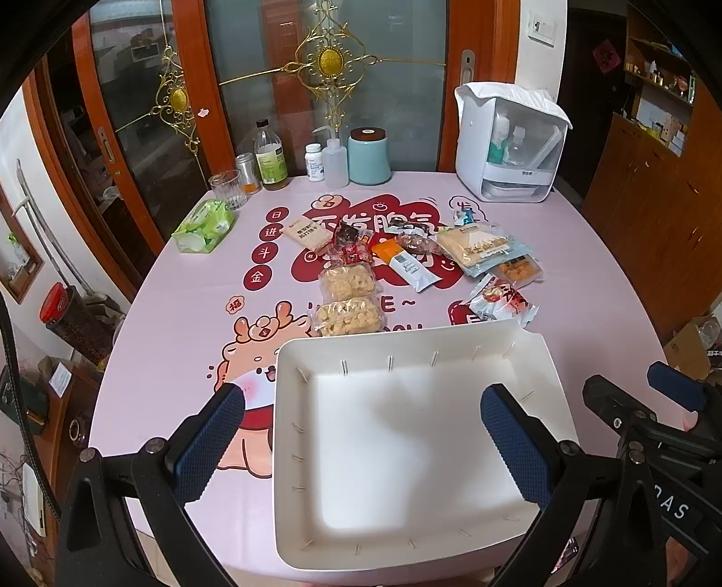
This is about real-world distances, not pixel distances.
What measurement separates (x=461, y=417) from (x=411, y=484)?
0.104 m

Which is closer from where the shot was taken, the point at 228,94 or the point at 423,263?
the point at 423,263

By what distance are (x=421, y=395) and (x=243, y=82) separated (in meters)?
0.805

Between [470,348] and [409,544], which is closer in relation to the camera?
[409,544]

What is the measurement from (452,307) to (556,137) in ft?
1.717

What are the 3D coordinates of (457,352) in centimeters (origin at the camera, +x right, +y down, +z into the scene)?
(12.5, 7.5, 34.5)

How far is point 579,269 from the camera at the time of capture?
47.8cm

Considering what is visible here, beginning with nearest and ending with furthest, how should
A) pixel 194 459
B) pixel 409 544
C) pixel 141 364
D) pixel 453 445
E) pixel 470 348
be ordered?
pixel 194 459, pixel 409 544, pixel 453 445, pixel 470 348, pixel 141 364

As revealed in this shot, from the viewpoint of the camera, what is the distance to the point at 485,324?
1.015 feet

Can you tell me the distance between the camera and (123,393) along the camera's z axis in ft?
1.090

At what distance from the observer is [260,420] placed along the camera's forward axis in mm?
321

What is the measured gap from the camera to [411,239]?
0.491m

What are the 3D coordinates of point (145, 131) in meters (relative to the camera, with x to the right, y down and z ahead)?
(-0.683, -0.530, 0.591)

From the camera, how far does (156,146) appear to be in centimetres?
64.4

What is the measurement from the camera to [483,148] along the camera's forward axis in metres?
0.520

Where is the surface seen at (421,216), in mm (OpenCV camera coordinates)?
(130, -167, 587)

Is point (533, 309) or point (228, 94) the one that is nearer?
point (533, 309)

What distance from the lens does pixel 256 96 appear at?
57.4 cm

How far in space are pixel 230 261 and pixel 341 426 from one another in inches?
15.19

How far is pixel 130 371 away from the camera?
0.361m

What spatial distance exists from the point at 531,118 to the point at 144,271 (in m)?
1.641

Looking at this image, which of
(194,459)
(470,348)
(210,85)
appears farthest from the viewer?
(210,85)

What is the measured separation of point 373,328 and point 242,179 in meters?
0.556
